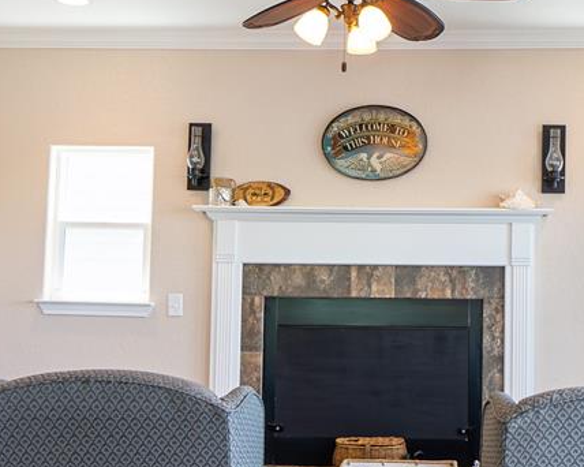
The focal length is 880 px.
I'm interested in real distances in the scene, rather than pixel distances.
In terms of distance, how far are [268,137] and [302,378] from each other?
1412 mm

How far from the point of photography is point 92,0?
475 centimetres

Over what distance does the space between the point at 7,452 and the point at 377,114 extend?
3.39m

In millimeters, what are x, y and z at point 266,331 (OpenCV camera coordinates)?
(-138, 560, 5064)

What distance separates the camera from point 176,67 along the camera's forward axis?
529 centimetres

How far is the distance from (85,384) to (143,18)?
3.40 metres

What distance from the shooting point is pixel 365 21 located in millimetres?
3183

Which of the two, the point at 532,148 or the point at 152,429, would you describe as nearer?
the point at 152,429

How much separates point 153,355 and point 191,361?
0.75ft

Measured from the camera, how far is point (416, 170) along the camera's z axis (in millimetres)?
5016

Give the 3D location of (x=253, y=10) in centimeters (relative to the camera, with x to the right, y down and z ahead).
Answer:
(-20, -120, 478)

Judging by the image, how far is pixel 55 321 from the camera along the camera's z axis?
5275 millimetres

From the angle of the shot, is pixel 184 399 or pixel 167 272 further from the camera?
pixel 167 272

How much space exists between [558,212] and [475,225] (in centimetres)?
50

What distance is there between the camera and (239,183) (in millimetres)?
5161

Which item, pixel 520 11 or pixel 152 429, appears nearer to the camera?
pixel 152 429

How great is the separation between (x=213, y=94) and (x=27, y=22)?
112 centimetres

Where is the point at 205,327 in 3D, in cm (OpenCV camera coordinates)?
(-49, 54, 512)

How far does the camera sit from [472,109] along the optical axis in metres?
5.00

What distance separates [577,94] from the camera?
492 cm

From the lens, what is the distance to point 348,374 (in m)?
4.97
